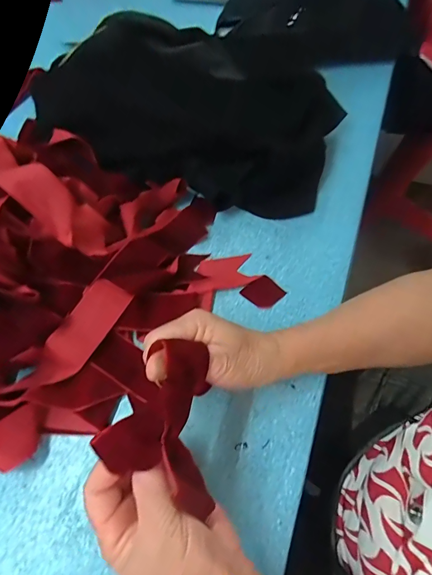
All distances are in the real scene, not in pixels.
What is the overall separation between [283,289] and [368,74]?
36.3cm

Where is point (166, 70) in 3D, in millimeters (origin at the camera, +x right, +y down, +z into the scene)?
(-53, -232, 383)

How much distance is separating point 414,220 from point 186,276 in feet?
3.039

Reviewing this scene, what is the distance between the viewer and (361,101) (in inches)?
18.61

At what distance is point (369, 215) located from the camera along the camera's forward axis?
3.569 feet

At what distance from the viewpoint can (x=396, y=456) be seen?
317 millimetres

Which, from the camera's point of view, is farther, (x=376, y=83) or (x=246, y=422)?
(x=376, y=83)

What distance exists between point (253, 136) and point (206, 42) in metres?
0.124

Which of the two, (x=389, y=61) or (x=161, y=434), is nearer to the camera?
(x=161, y=434)

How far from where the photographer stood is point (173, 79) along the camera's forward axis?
1.262 feet

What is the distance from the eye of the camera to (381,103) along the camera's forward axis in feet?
1.584

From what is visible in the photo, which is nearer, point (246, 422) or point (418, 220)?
point (246, 422)

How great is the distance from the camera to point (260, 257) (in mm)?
396

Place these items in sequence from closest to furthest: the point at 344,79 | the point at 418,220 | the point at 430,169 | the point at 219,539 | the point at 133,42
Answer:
the point at 219,539 → the point at 133,42 → the point at 344,79 → the point at 418,220 → the point at 430,169

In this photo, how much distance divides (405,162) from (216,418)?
829 mm

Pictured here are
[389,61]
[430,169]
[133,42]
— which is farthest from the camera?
[430,169]

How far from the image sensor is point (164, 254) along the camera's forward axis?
0.389 m

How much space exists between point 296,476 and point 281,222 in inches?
10.15

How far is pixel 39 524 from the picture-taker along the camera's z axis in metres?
0.297

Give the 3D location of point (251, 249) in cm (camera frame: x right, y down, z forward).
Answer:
(3.9, -4.2, 39.8)

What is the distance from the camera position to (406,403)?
39.7 centimetres

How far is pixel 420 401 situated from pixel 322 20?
502 mm

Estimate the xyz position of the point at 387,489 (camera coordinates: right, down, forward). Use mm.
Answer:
(146, 172, 306)
